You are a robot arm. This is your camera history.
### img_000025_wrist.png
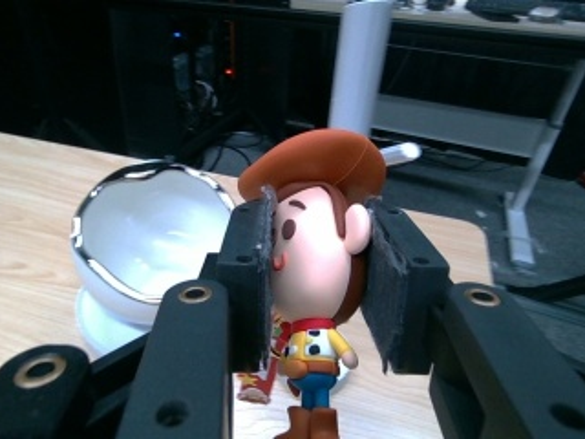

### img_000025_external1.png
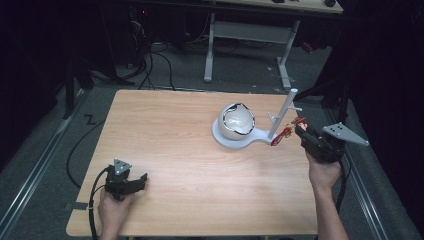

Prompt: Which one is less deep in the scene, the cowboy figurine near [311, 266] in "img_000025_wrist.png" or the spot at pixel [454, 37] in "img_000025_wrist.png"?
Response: The cowboy figurine near [311, 266] in "img_000025_wrist.png".

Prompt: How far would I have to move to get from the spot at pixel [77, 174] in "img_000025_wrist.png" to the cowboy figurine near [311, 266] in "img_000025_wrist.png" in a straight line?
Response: ~0.543 m.

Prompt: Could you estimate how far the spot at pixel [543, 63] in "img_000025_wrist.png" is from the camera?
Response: ~1.460 m.

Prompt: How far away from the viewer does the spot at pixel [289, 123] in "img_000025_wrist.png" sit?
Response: ~2.139 m.

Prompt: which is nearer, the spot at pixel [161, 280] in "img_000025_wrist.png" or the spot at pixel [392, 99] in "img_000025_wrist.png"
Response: The spot at pixel [161, 280] in "img_000025_wrist.png".

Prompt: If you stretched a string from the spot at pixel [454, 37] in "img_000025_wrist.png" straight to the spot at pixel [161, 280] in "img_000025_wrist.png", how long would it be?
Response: ~0.886 m.

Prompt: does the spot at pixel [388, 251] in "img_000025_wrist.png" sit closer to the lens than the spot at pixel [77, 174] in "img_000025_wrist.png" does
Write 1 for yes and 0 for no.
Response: 1

